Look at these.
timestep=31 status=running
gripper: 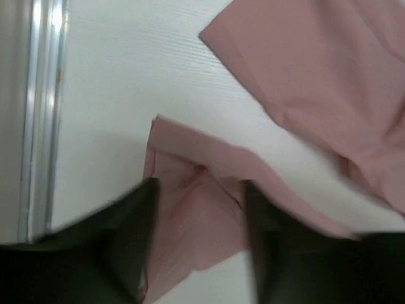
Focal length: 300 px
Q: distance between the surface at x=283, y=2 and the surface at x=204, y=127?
Going straight from the surface at x=283, y=2 to the surface at x=204, y=127 covers 18.6 cm.

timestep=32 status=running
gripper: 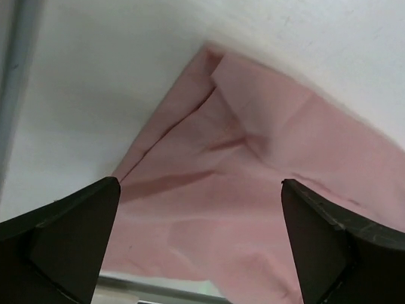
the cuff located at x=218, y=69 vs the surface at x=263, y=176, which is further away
Between the cuff located at x=218, y=69 and the surface at x=263, y=176, the object deeper in the scene is the surface at x=263, y=176.

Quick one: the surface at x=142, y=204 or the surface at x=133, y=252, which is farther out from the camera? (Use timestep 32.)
Comparing the surface at x=133, y=252 with the surface at x=142, y=204, the object at greater depth is the surface at x=133, y=252.

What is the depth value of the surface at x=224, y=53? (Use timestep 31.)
Measured from the camera, the surface at x=224, y=53 is 37.5 cm away.

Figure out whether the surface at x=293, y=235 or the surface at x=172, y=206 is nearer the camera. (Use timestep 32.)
Of the surface at x=172, y=206 and the surface at x=293, y=235, nearest the camera position is the surface at x=293, y=235.

